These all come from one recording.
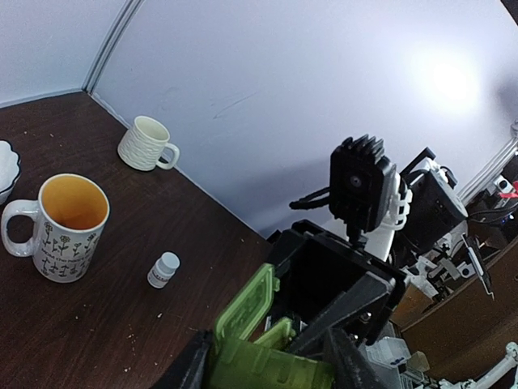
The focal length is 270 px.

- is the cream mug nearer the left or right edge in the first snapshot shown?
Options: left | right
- left
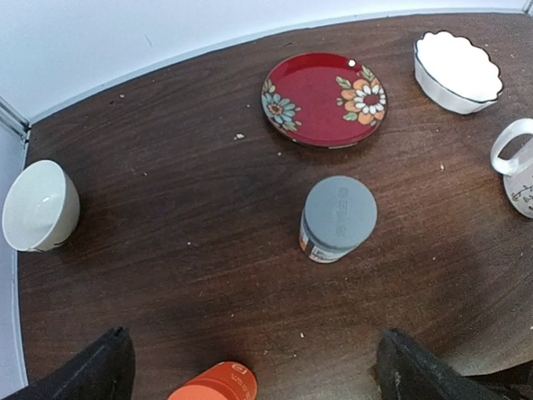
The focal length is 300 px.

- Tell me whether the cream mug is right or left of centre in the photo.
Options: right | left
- right
